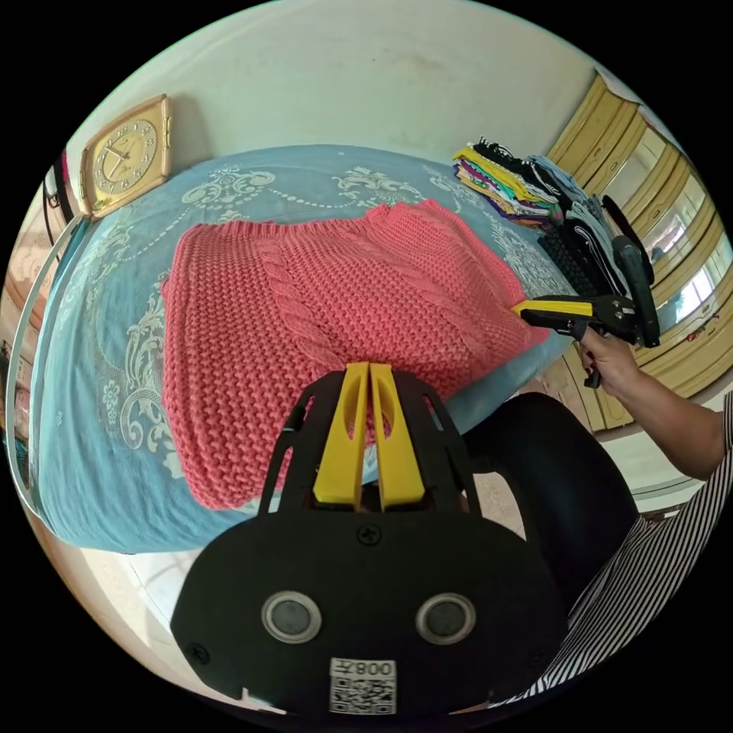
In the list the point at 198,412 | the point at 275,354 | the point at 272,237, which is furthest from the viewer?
the point at 272,237

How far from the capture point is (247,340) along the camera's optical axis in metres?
0.18

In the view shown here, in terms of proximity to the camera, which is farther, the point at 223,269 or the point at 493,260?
the point at 493,260

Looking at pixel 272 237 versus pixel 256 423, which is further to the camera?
pixel 272 237

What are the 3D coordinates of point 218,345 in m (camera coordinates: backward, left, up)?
(-0.165, 0.138, 0.024)

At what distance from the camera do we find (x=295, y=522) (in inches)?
1.91

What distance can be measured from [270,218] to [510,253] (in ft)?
2.05

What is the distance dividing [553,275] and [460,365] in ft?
2.46

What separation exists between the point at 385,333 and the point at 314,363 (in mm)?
74

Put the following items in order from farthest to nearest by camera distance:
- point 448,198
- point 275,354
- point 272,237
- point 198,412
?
point 448,198
point 272,237
point 275,354
point 198,412

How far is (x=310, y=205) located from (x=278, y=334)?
0.37 metres

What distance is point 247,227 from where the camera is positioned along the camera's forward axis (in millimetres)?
255

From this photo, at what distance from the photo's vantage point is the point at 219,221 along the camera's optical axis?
0.30 meters

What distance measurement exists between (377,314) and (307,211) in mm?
338

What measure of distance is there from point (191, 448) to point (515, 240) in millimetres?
920

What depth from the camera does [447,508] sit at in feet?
0.19

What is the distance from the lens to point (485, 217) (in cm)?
55.9

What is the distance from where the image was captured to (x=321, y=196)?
1.278ft

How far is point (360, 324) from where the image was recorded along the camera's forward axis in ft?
0.67

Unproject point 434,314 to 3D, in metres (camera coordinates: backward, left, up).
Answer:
(-0.214, -0.066, 0.061)

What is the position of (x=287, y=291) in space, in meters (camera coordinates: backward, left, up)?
(-0.221, 0.094, 0.091)

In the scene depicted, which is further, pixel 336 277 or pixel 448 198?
pixel 448 198

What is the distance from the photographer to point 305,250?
10.20 inches
